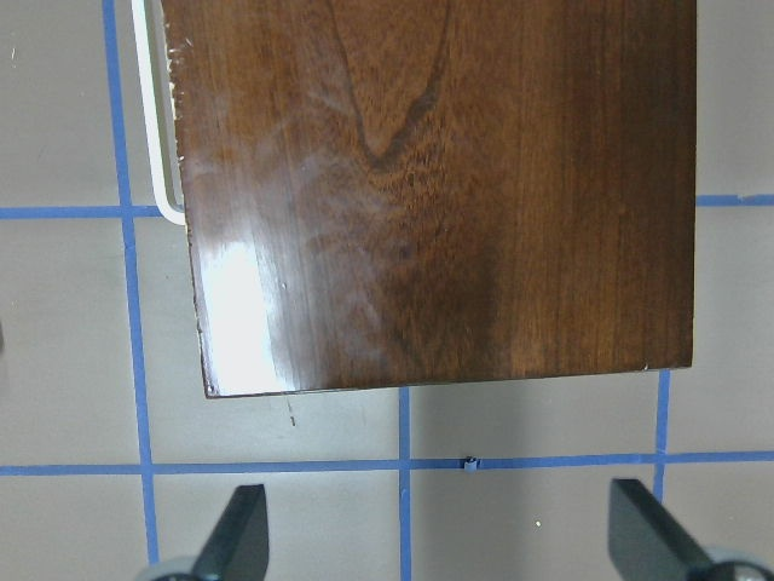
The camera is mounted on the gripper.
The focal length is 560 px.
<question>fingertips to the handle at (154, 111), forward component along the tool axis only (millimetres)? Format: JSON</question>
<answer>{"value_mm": 202}</answer>
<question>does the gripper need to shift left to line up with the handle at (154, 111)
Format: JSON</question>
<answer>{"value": true}</answer>
